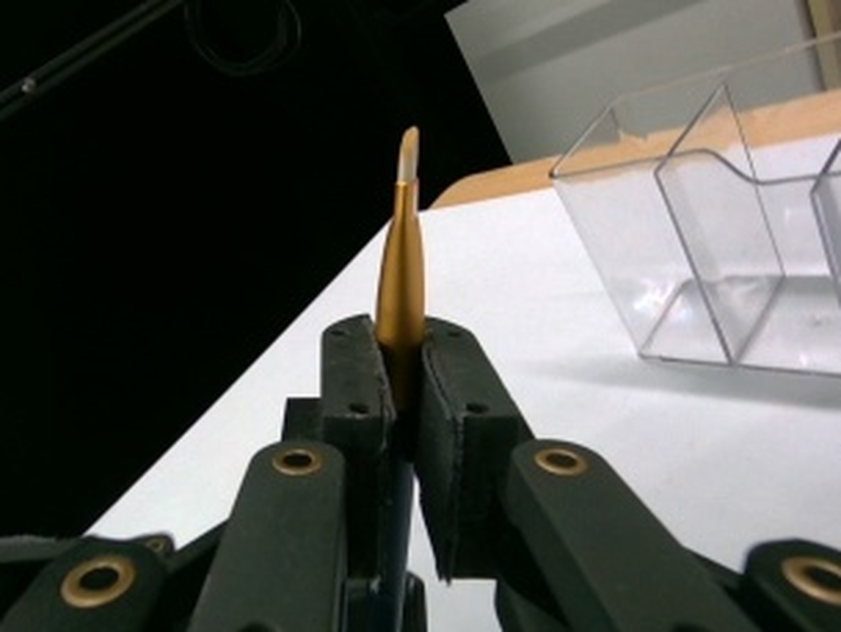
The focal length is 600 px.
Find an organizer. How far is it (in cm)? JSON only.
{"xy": [743, 178], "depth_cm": 18.2}
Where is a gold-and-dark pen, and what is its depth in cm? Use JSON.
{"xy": [401, 324], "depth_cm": 10.7}
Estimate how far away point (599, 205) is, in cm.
22.7
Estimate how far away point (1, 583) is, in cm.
13.4
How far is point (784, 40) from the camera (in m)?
1.143
